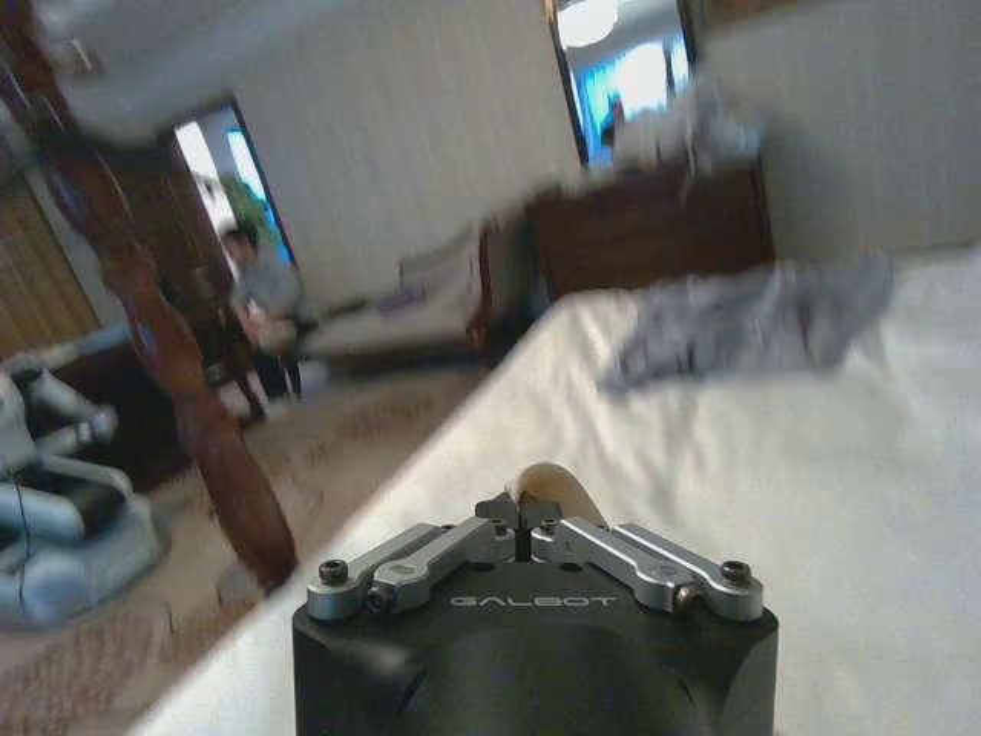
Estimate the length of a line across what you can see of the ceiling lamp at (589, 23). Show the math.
Real span ~ 28.9 cm
Edges: (558, 23), (615, 23)
Span in the image = 615 - 558 = 57 px
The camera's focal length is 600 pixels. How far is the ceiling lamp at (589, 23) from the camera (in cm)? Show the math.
Distance from the camera = focal length * real span / span in the image = 600 * 28.9 / 57 = 304.2 cm
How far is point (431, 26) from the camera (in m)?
3.37
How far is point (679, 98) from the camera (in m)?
2.70
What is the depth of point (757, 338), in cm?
104.7
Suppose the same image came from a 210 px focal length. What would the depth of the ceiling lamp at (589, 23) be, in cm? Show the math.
Distance from the camera = focal length * real span / span in the image = 210 * 28.9 / 57 = 106.5 cm
